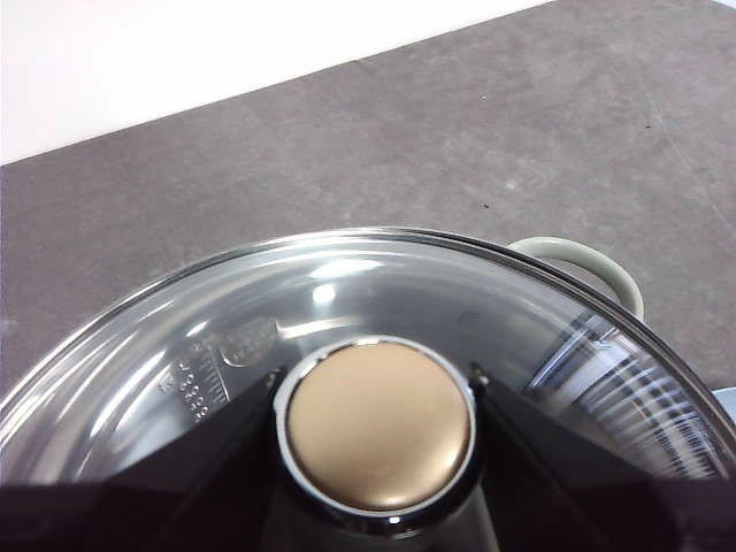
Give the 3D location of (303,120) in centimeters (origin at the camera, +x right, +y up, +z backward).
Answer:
(-7.6, 16.3, -54.3)

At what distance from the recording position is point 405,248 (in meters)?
0.182

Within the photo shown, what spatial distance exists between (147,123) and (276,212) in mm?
198

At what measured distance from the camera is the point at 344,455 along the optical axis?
0.308 ft

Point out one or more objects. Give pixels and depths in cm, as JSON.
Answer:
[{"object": "steamer side handle", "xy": [588, 259], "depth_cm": 25.2}]

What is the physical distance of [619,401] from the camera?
0.157 metres

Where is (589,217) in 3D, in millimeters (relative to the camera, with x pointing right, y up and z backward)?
(181, 50, -445)

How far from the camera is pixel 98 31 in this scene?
1.521 feet

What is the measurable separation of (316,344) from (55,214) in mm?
378

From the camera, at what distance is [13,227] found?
0.436 meters

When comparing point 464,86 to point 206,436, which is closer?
point 206,436

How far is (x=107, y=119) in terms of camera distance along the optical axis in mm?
521

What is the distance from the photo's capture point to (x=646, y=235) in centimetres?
43.1

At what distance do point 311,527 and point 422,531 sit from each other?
0.020 m

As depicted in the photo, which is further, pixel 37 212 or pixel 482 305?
pixel 37 212

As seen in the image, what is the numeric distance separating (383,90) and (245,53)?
5.98 inches

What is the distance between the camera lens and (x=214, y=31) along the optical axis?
1.710ft

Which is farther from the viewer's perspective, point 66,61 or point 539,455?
point 66,61
